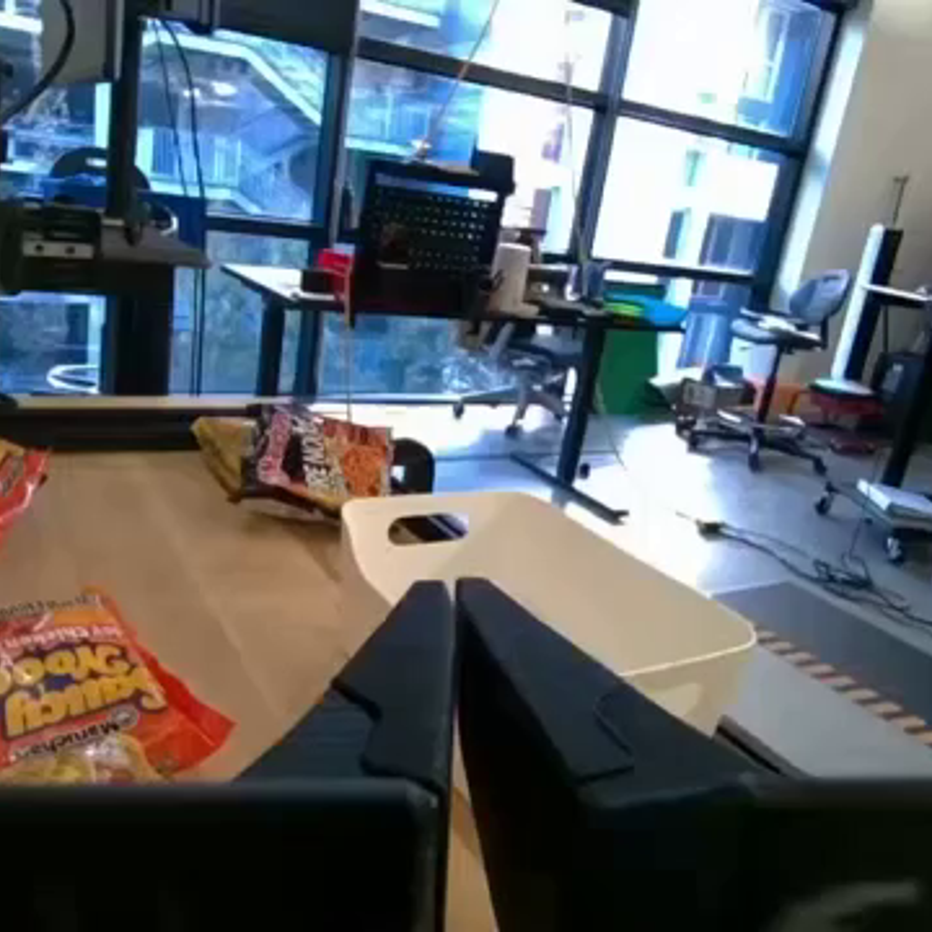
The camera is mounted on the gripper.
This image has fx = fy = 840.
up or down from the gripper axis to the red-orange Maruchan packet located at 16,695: down
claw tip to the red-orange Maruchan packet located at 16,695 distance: 29 centimetres
